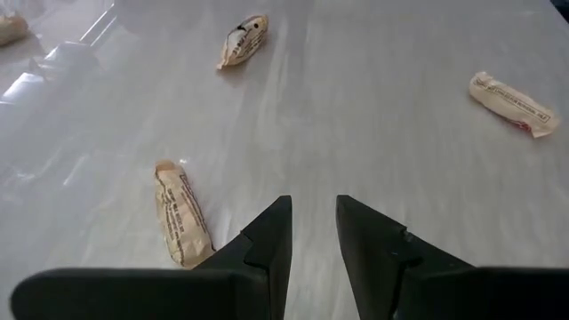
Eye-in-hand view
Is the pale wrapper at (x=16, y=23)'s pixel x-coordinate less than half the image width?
yes
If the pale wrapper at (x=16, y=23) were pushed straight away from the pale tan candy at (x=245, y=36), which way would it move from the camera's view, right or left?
left
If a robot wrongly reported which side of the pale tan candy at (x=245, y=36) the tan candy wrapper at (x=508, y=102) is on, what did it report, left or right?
left
